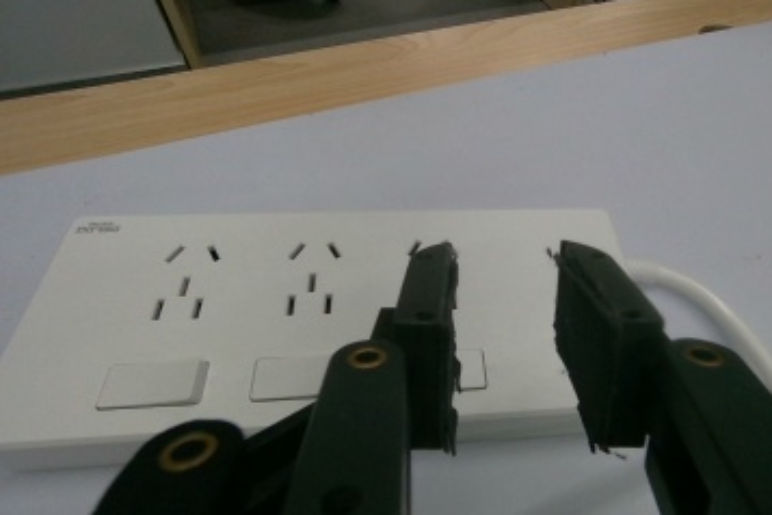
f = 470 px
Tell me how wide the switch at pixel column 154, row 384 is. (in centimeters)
~1.3 centimeters

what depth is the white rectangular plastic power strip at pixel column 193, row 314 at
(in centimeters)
~15.9 centimeters

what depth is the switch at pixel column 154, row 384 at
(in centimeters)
~14.3 centimeters

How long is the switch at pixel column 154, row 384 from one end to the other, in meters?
~0.031 meters

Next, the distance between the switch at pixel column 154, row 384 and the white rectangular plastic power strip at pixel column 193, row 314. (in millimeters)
~25 millimeters

